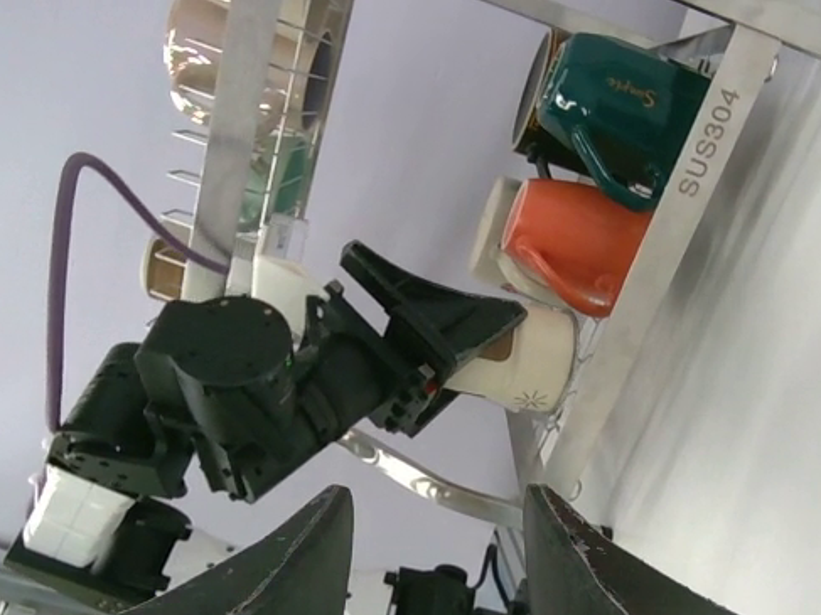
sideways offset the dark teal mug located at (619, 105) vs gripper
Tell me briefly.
Just about 11.6 cm right.
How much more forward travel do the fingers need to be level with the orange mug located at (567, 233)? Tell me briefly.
32.5 cm.
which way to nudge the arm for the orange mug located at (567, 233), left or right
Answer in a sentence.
It's right for the orange mug located at (567, 233).
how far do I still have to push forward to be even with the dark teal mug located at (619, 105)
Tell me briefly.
35.5 cm more.
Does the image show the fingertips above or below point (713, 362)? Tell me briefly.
The fingertips appear below point (713, 362) in the image.
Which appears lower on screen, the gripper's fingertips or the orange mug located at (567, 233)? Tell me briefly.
In the picture, the gripper's fingertips appear lower than the orange mug located at (567, 233).
